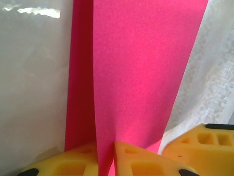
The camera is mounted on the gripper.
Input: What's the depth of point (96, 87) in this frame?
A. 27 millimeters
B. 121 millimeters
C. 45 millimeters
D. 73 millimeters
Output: D
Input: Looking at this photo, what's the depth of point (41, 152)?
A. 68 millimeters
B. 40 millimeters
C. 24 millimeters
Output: A
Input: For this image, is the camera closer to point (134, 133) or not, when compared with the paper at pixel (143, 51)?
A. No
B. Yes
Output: A
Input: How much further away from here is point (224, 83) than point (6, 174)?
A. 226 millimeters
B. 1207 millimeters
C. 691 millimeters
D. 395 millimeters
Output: A
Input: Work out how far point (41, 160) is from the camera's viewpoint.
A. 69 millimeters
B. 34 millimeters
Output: A
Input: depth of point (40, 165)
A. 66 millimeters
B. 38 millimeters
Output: A
